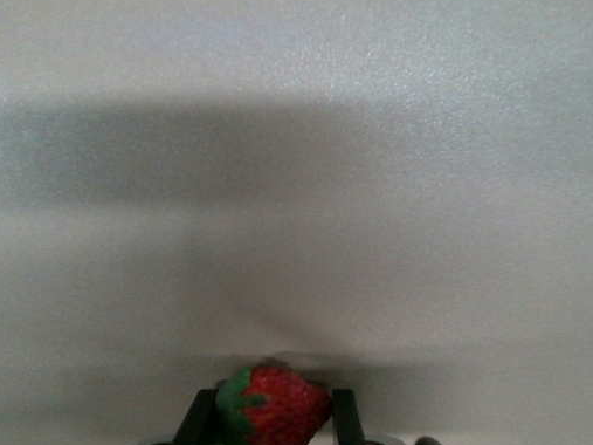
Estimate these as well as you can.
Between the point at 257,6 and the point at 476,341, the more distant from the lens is the point at 476,341.
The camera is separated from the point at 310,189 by 14.1 centimeters.
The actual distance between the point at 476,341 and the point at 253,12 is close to 12.6 centimeters.
